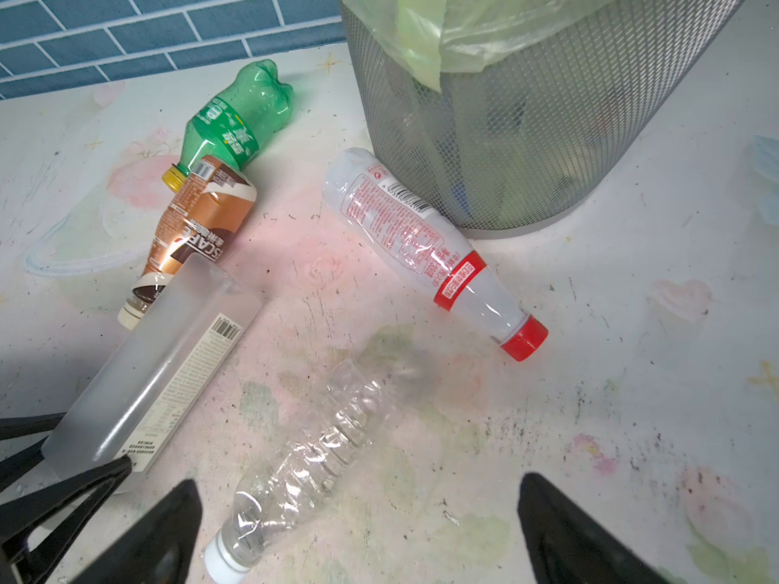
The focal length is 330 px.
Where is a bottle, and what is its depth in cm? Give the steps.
Position in the image: (414, 238)
Edges: (333, 161), (532, 352)
Apparent size = √((532 - 333)² + (352 - 161)²) = 276 px
Actual size ≈ 20.3 cm
Distance = focal length × actual size / apparent size = 330 × 20.3 / 276 = 24.3 cm
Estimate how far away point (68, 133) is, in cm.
46.3
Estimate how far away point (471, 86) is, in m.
0.17
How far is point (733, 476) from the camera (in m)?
0.20
